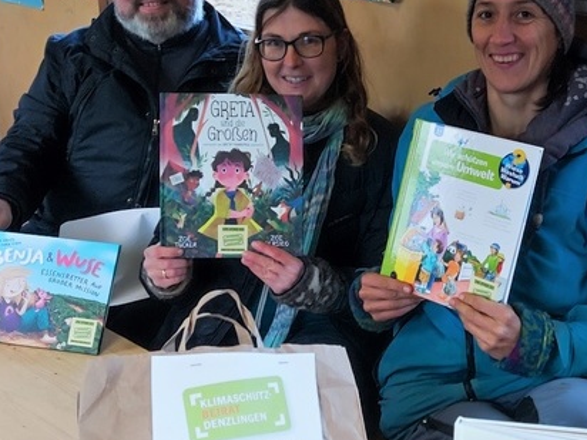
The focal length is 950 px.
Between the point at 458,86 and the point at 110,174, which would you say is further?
the point at 110,174

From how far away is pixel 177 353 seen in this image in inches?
46.2

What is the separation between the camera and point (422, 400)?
163cm

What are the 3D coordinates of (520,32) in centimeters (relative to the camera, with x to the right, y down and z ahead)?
(38, -31, 156)

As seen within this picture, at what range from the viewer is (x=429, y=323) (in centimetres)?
171

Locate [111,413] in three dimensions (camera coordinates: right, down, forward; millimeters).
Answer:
(-215, 230, 1143)

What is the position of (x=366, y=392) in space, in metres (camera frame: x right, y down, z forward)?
(0.14, 0.33, 1.82)

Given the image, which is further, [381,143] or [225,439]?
[381,143]

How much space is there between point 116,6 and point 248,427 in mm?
1377

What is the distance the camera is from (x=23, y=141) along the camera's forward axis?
2208 millimetres

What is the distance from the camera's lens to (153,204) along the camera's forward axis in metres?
2.15

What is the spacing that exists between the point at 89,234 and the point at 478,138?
31.5 inches

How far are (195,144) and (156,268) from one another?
0.25 metres

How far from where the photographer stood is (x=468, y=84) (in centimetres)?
168

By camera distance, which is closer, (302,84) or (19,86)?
(302,84)

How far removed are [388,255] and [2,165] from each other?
994mm

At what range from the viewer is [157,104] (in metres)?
2.13

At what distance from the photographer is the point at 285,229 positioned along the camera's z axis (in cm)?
158

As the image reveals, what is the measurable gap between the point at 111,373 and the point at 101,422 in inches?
2.4

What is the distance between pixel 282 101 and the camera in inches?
61.9

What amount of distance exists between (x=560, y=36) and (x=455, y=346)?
56cm

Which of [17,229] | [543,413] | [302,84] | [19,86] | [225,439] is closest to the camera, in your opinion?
[225,439]

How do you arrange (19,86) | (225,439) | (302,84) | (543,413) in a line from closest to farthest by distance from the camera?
(225,439)
(543,413)
(302,84)
(19,86)
